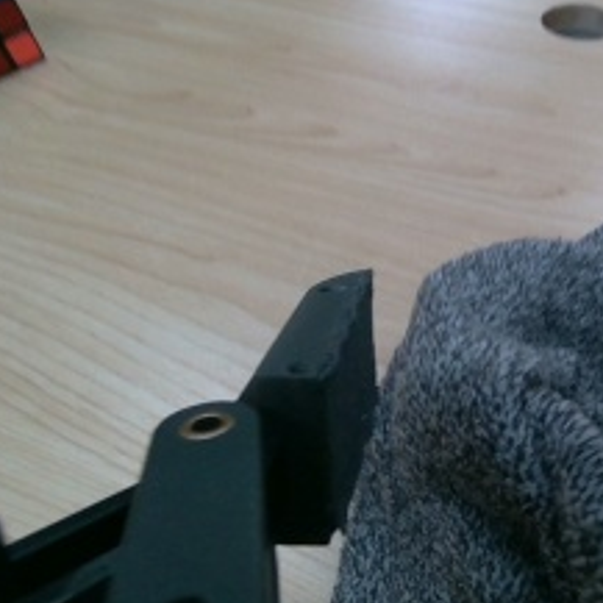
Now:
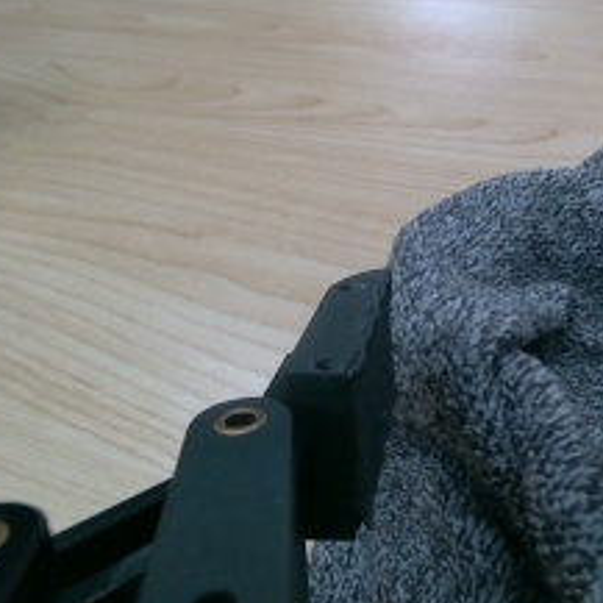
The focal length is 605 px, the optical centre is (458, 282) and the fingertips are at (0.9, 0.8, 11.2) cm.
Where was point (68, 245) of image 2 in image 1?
[74, 256]
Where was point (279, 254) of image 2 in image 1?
[291, 286]
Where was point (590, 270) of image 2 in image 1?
[595, 344]
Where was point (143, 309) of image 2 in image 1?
[151, 330]
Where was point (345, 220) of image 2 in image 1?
[358, 259]
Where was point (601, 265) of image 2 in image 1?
out of view
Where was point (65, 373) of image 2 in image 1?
[68, 389]
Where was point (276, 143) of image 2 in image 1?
[290, 170]
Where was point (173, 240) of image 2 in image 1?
[184, 261]
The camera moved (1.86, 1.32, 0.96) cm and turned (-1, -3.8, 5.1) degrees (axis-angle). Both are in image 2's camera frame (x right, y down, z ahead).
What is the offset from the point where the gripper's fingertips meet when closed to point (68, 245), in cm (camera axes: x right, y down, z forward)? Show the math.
In image 1: (74, 256)
Lens distortion: small
Corrected for the turn = (74, 256) rotated by (1, 3.8, -5.1) degrees = (127, 278)
Shift in x = 127 − 68 = 59 px
Pixels from centre = 127 − 458 = -331 px
Depth = (focal length × move right − pixels from centre × move ahead) ÷ shift = (605 × 1.86 − (-331) × 0.96) ÷ 59 = (1125.3 − (-317.76)) ÷ 59 = 1443.06 ÷ 59 = 24.5 cm
Right of the camera = (x − centre x) × depth ÷ focal length = (68 − 458) × 24.5 ÷ 605 = -15.8 cm
Down from the camera = (y − centre y) × depth ÷ focal length = (245 − 282) × 24.5 ÷ 605 = -1.5 cm
Offset = (right, down, depth) − fingertips = (-15.8, -1.5, 24.5) − (0.9, 0.8, 11.2) = (-16.7, -2.3, 13.3) cm
If I closed now, would that point be between the fingertips? no
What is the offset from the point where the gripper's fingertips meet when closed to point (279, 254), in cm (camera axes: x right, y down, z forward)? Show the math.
In image 1: (291, 286)
Lens distortion: small
Corrected for the turn = (291, 286) rotated by (1, 3.8, -5.1) degrees = (334, 288)
Shift in x = 334 − 279 = 55 px
Pixels from centre = 334 − 458 = -124 px
Depth = (focal length × move right − pixels from centre × move ahead) ÷ shift = (605 × 1.86 − (-124) × 0.96) ÷ 55 = (1125.3 − (-119.04)) ÷ 55 = 1244.34 ÷ 55 = 22.6 cm
Right of the camera = (x − centre x) × depth ÷ focal length = (279 − 458) × 22.6 ÷ 605 = -6.7 cm
Down from the camera = (y − centre y) × depth ÷ focal length = (254 − 282) × 22.6 ÷ 605 = -1.0 cm
Offset = (right, down, depth) − fingertips = (-6.7, -1.0, 22.6) − (0.9, 0.8, 11.2) = (-7.6, -1.8, 11.4) cm
If I closed now, would that point be between the fingertips? no
